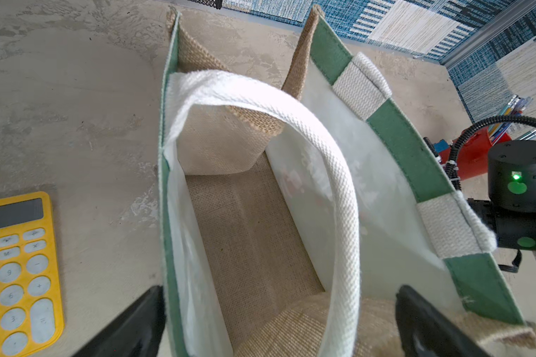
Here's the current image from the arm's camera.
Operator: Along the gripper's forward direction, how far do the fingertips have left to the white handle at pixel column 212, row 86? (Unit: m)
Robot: 0.052 m
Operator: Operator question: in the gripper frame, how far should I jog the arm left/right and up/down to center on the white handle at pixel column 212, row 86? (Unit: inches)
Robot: 1.3 in left; 2.6 in up
